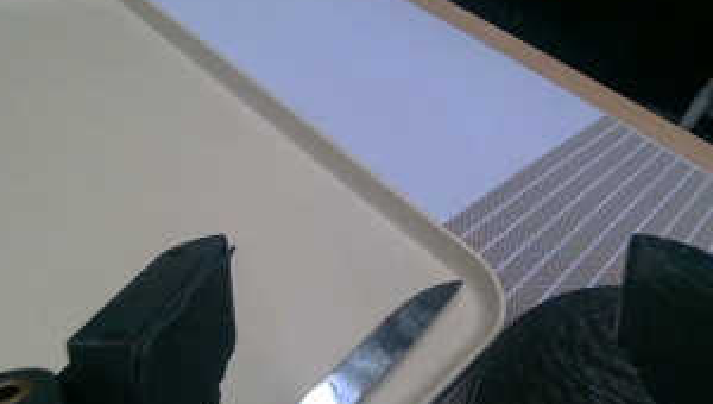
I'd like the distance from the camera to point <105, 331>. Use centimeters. 6.4 centimeters
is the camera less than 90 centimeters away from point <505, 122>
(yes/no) yes
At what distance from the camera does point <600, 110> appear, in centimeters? 40.6 centimeters
